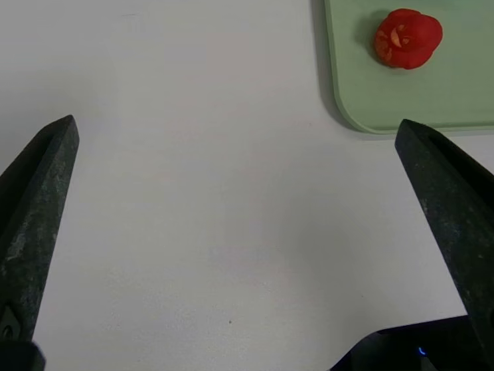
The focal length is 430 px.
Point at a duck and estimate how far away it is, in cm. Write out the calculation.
Position in the image: (407, 38)
Edges: (378, 26), (433, 53)
Size in pixels = sqrt((433 - 378)^2 + (53 - 26)^2) = 61 px
Physical size: about 4.5 cm
Depth = focal length * physical size / size in pixels = 430 * 4.5 / 61 = 31.7 cm
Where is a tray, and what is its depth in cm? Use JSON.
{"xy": [352, 91], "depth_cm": 32.6}
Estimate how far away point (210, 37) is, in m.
0.309
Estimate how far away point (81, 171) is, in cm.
27.8
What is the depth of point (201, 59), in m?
0.305
